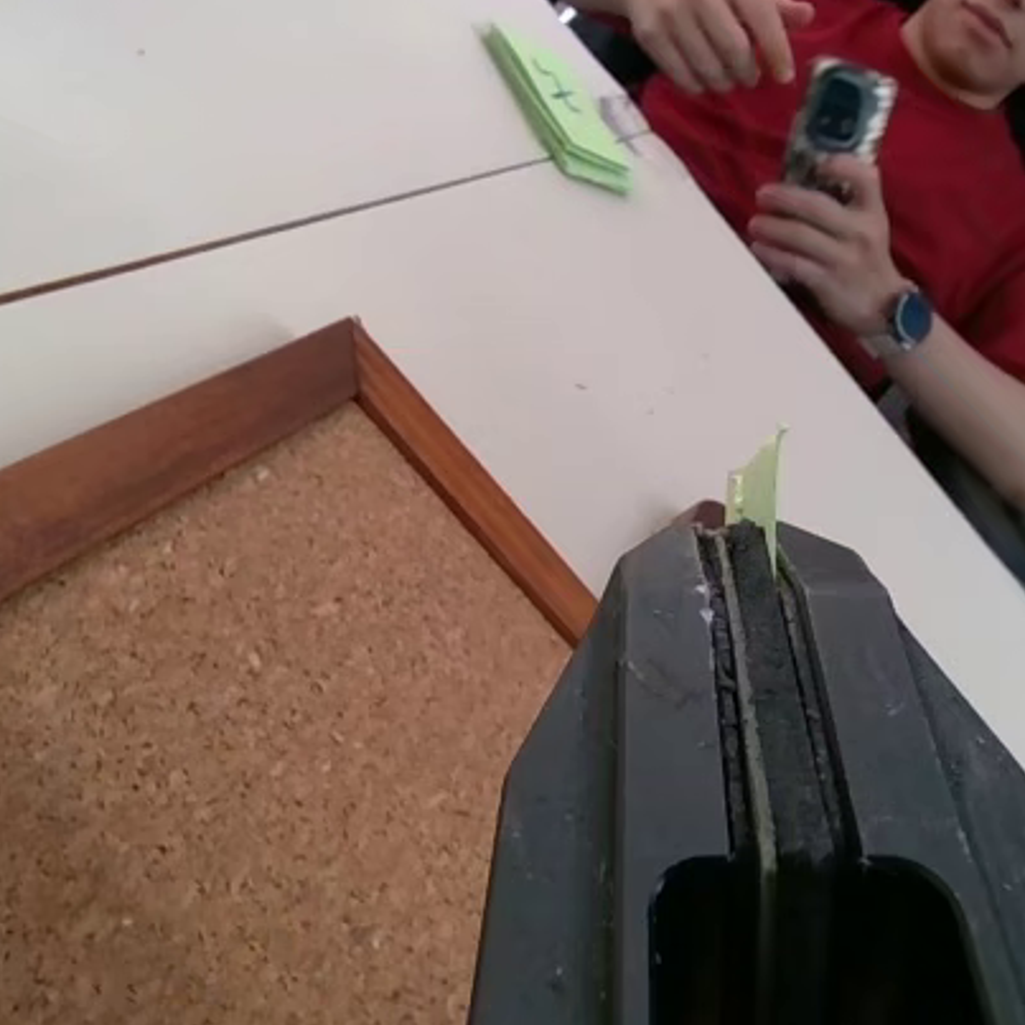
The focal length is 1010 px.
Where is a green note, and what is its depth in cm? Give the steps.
Pixel: (563, 113)
Endpoints: (510, 32), (612, 190)
Span in the image = √((612 − 510)² + (190 − 32)²) = 188 px
Real span ≈ 9.2 cm
Distance = focal length × real span ÷ span in the image = 1010 × 9.2 ÷ 188 = 49.4 cm
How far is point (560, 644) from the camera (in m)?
0.24
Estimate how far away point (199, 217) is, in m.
0.25
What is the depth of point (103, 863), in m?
0.14
